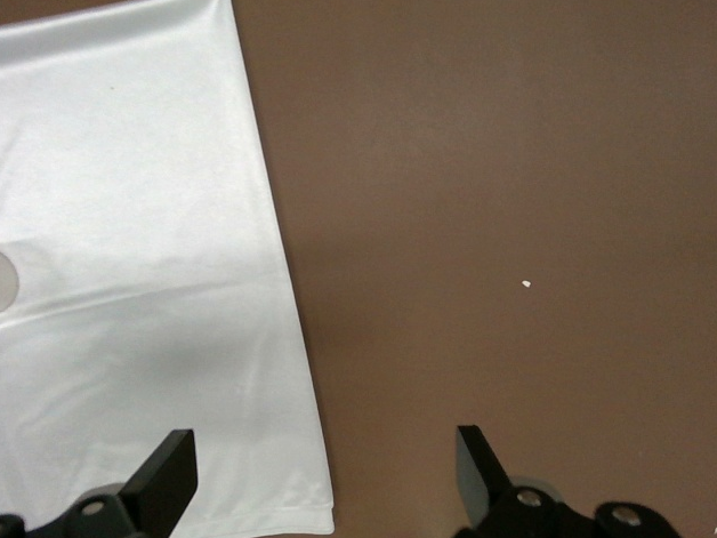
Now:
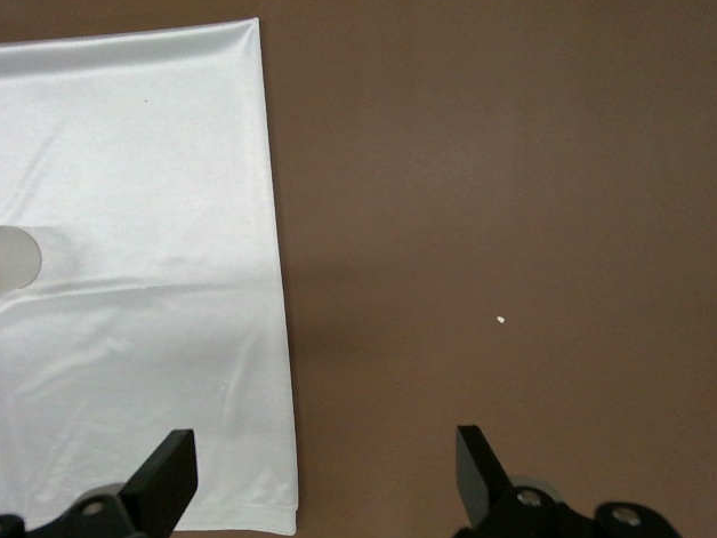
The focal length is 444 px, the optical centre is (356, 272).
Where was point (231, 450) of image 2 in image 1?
[255, 455]
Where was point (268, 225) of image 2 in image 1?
[266, 211]
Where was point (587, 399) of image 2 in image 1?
[624, 356]
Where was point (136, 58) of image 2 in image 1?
[94, 40]
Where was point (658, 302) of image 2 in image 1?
[691, 245]
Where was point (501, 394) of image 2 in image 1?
[535, 362]
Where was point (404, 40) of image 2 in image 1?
out of view
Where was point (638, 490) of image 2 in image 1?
[684, 442]
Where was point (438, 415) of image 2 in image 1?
[471, 391]
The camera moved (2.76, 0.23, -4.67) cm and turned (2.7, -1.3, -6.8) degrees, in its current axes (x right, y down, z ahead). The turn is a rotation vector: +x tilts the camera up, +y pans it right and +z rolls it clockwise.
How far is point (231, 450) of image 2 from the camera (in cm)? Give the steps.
Match in image 1: (255, 455)
Lens distortion: small
With the camera's turn undone = (255, 455) rotated by (-2.7, 1.3, 6.8) degrees = (241, 466)
Disparity in y = 466 − 450 = 16 px
Pixels from centre = 466 − 272 = 194 px
Depth = (focal length × move down − pixels from centre × move ahead) ÷ disparity = (444 × 0.23 − 194 × (-4.67)) ÷ 16 = (102.12 − (-905.98)) ÷ 16 = 1008.1 ÷ 16 = 63.0 cm
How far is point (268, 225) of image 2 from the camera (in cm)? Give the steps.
Match in image 1: (266, 211)
Lens distortion: small
With the camera's turn undone = (266, 211) rotated by (-2.7, 1.3, 6.8) degrees = (283, 223)
Disparity in x = 283 − 268 = 15 px
Pixels from centre = 283 − 356 = -73 px
Depth = (focal length × move right − pixels from centre × move ahead) ÷ disparity = (444 × 2.76 − (-73) × (-4.67)) ÷ 15 = (1225.44 − 340.91) ÷ 15 = 884.53 ÷ 15 = 59.0 cm
